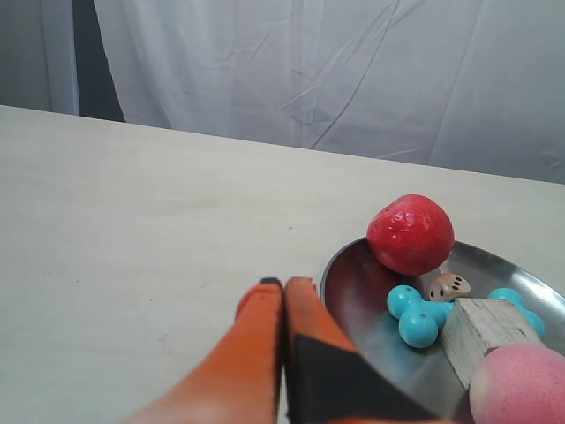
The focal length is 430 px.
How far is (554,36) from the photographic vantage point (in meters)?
0.753

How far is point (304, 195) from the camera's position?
569mm

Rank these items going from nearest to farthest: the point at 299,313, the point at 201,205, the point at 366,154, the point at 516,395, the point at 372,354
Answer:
the point at 299,313
the point at 516,395
the point at 372,354
the point at 201,205
the point at 366,154

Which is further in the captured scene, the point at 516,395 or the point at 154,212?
the point at 154,212

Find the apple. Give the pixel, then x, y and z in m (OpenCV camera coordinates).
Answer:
[411, 233], at (0.124, 0.039, 0.412)

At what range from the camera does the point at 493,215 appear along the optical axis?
0.609 meters

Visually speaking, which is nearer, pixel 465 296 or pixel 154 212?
pixel 465 296

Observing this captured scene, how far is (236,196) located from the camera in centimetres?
53.8

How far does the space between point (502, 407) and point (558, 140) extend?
2.393ft

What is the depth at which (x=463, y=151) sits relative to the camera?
858mm

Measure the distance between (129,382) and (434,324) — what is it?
0.789 ft

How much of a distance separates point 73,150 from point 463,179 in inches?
22.84

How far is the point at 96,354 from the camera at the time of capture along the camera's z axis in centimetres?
31.6

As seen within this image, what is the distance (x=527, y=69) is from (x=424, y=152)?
22.4 centimetres

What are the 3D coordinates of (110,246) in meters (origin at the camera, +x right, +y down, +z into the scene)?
(-0.163, 0.052, 0.419)

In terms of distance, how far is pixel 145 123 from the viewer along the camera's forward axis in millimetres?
832

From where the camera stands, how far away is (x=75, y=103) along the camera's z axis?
1025mm

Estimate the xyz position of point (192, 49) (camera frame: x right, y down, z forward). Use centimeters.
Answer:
(-15.6, -25.1, 76.4)
